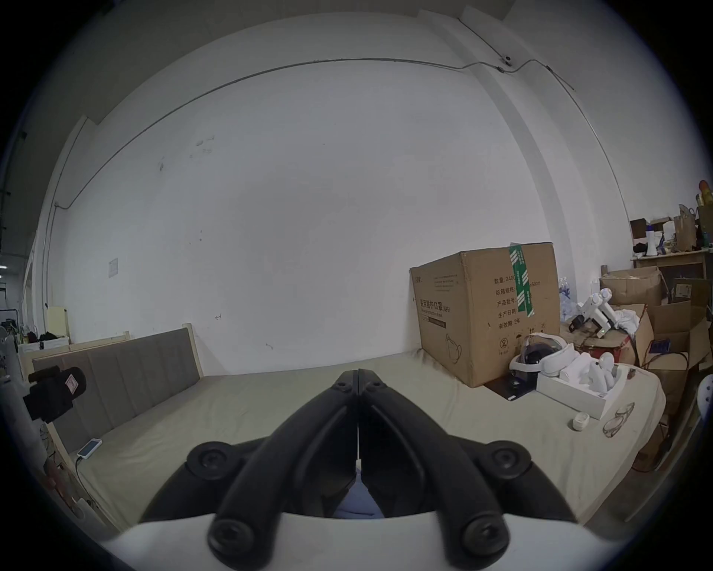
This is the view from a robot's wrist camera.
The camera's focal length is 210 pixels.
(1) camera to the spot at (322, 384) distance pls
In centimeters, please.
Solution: 93.8 cm
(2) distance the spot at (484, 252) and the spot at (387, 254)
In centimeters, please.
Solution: 66.7 cm
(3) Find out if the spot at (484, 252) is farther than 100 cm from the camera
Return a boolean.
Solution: False
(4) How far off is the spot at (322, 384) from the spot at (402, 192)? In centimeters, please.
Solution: 123.3 cm
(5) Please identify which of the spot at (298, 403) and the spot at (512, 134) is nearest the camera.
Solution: The spot at (298, 403)
